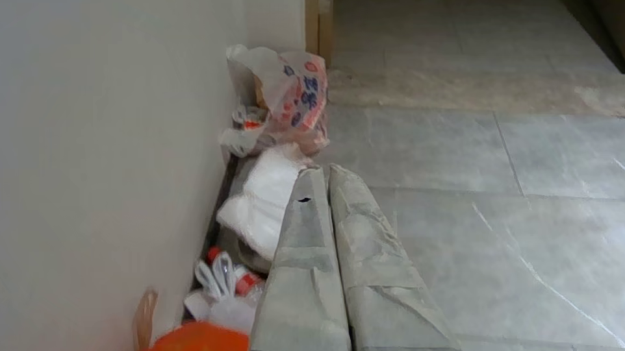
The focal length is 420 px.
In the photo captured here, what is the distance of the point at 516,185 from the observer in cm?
114.7

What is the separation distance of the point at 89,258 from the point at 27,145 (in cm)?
16.6

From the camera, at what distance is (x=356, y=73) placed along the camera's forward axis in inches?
61.11

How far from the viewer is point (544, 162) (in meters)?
1.214

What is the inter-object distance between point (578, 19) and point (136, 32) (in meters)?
1.879

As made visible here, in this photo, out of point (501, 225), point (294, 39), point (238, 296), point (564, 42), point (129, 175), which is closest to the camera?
point (129, 175)

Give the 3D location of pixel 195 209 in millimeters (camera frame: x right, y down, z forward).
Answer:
(-245, 71, 875)

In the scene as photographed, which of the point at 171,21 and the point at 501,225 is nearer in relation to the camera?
the point at 171,21

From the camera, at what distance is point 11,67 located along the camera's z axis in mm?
353

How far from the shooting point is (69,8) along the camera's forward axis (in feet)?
1.398

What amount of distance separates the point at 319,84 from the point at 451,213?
492mm

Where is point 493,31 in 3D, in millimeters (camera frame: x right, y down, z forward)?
(720, -575, 1771)

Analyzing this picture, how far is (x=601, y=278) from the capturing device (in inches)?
37.15

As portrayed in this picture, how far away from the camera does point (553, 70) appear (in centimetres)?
155.5

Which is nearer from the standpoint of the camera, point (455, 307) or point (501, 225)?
point (455, 307)

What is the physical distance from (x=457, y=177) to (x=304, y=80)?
488 millimetres

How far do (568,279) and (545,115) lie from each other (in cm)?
61.5

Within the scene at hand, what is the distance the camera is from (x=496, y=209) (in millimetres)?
1086

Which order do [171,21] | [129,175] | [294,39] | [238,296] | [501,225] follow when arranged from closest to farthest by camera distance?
[129,175] → [171,21] → [238,296] → [501,225] → [294,39]

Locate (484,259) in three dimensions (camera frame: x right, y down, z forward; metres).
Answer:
(0.391, 0.192, 0.977)

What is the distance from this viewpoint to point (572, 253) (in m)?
0.992

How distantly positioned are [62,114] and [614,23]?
1.954 metres
